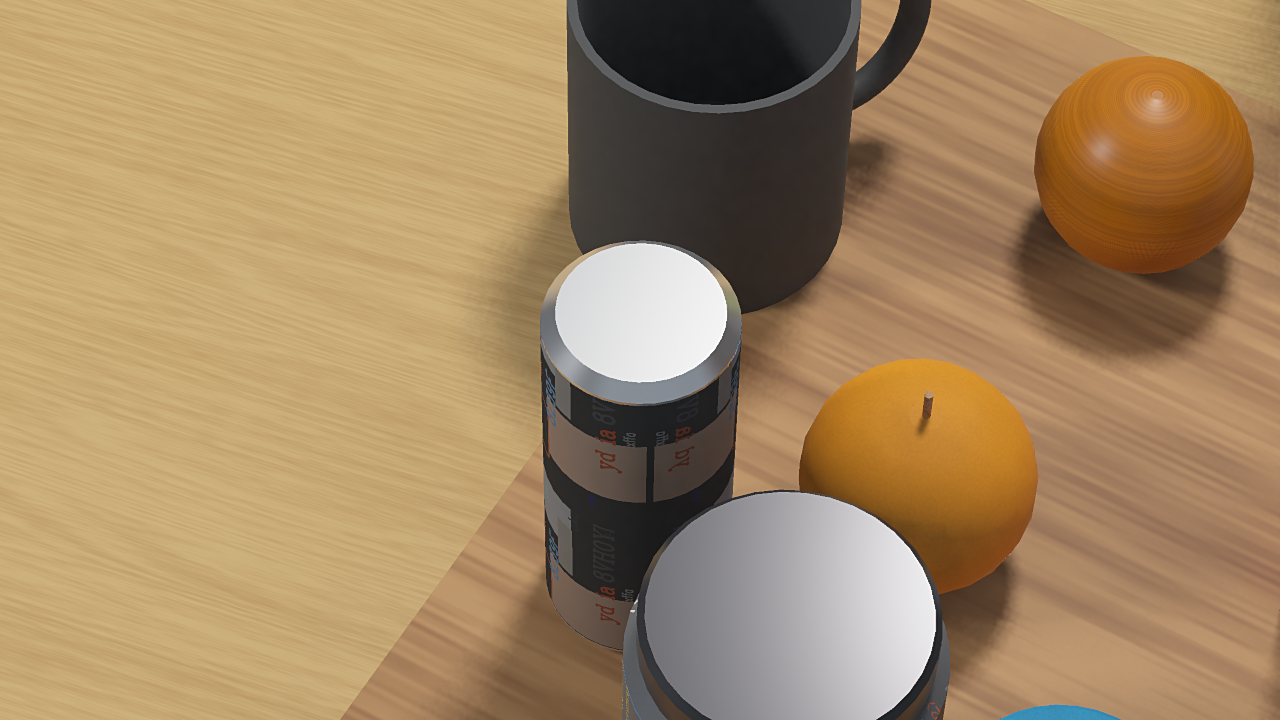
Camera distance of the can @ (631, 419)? 35.8 inches
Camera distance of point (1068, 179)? 41.4 inches
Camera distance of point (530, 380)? 42.0 inches
